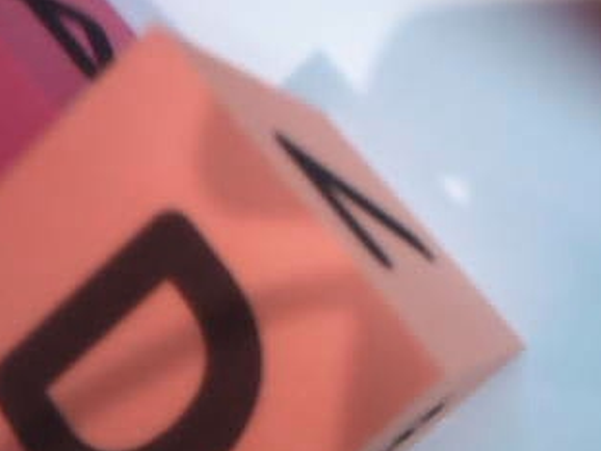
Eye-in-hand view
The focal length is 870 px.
Report the depth value at the point at (x=212, y=220). [millimetres] Reply in plain English. About 94 millimetres from the camera.
Depth reading at the point at (x=417, y=226)? [millimetres] Reply in plain English. That's 133 millimetres.
the point at (x=309, y=60) vs the point at (x=297, y=205), which is further away
Reply in plain English. The point at (x=309, y=60) is further.
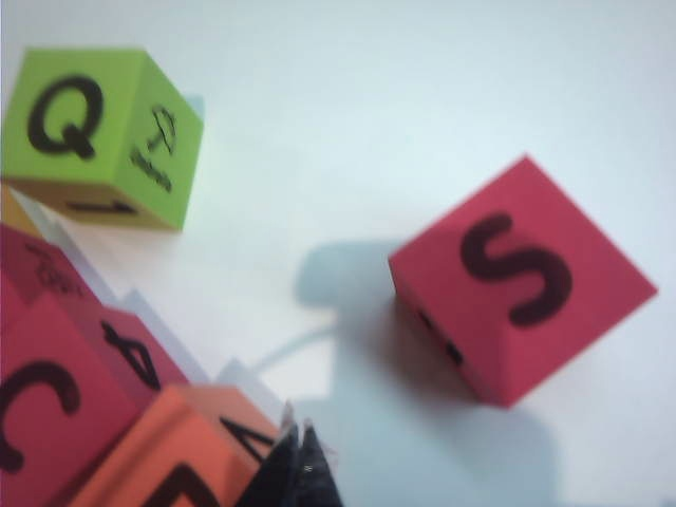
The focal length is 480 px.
Report the depth value at the point at (x=144, y=340). [millimetres] Reply in plain English. About 182 millimetres from the camera.
Depth reading at the point at (x=527, y=346)? [millimetres] Reply in plain English. That's 124 millimetres.
the point at (x=588, y=358) vs the point at (x=66, y=473), which is further away
Reply in plain English. The point at (x=588, y=358) is further.
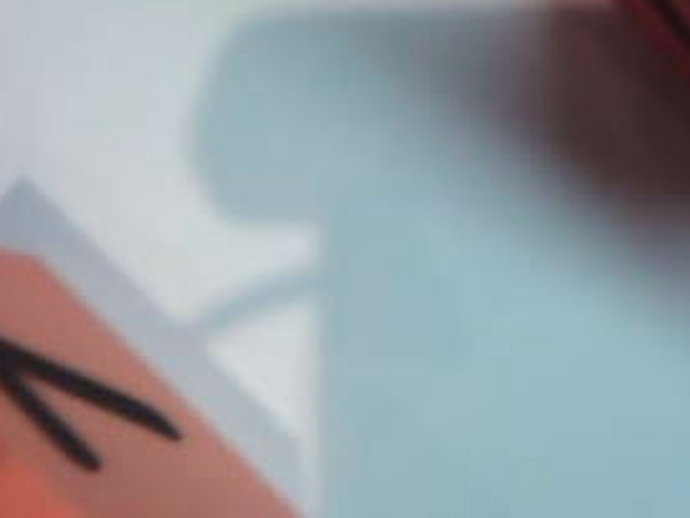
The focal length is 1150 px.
Report the depth value at the point at (x=99, y=476). [millimetres] Reply in plain English. About 109 millimetres from the camera.
Depth reading at the point at (x=355, y=31)? [millimetres] Reply in plain English. That's 151 millimetres.
